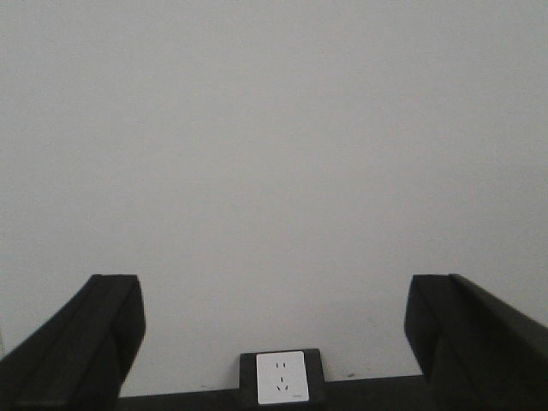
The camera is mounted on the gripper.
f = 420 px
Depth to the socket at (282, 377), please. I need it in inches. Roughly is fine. Approximately 28 inches.
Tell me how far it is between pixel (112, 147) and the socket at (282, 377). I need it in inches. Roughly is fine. Approximately 19 inches.
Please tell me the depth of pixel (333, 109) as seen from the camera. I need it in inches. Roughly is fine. Approximately 28 inches.
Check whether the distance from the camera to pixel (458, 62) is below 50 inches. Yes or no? Yes.
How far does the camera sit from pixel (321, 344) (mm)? Approximately 780 millimeters.
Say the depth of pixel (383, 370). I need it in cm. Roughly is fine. Approximately 79 centimeters.
